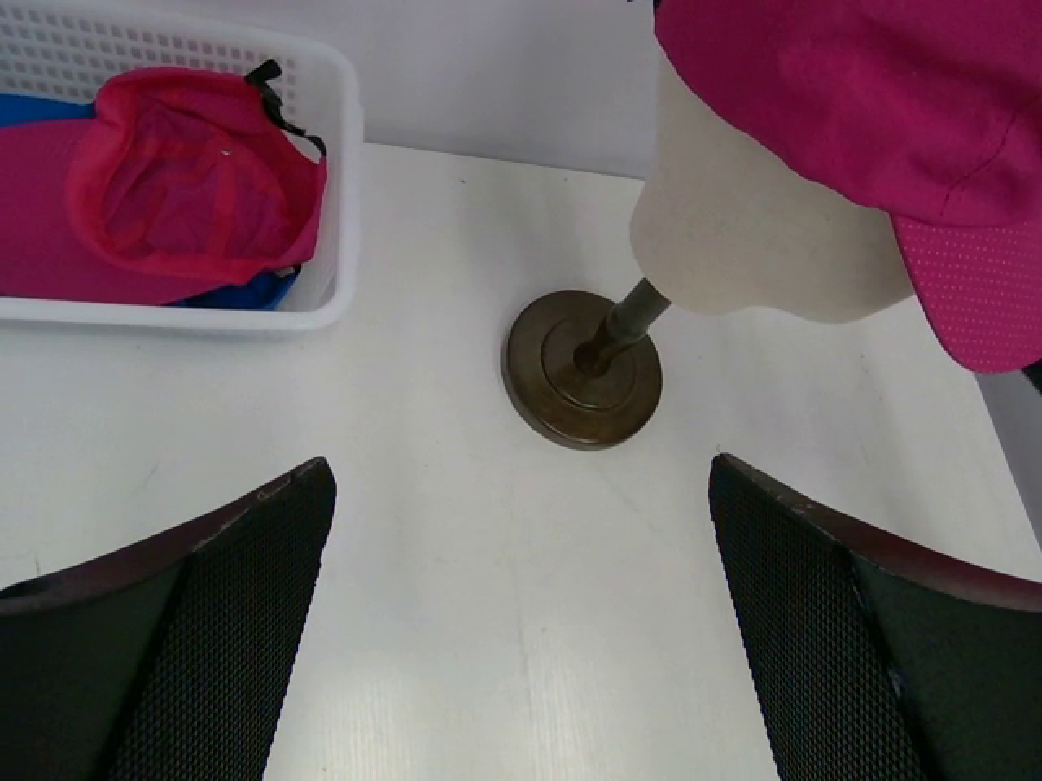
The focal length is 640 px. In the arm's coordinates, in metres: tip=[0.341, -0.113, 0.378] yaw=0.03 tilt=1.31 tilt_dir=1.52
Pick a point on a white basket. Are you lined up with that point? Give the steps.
White basket: pixel (334, 196)
Where the gripper would land if lowered straight down: (377, 613)
Error right in the image ≈ -0.068 m
Error up in the image ≈ 0.300 m
Image right, in the arm's axes = (cos(yaw), sin(yaw)) = (cos(0.03), sin(0.03)) = (1.000, 0.030)
Image up, in the arm's axes = (-sin(yaw), cos(yaw)) = (-0.030, 1.000)
Move = error right * image right + error up * image up = -0.068 * (1.000, 0.030) + 0.300 * (-0.030, 1.000) = (-0.077, 0.298) m
New position = tip + move = (0.341, -0.113) + (-0.077, 0.298) = (0.264, 0.185) m
Distance to move = sqrt((-0.077)^2 + 0.298^2) = 0.308 m
Lined up (within 0.02 m)? 0.308 >= 0.02, so no
